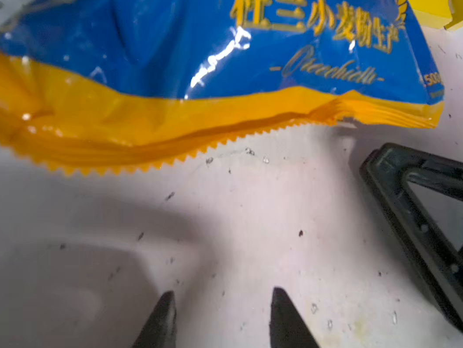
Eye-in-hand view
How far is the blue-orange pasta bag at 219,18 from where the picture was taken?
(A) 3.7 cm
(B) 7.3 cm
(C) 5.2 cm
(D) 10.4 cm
B
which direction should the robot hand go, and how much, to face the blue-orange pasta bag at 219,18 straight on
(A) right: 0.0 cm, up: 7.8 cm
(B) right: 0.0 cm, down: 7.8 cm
A
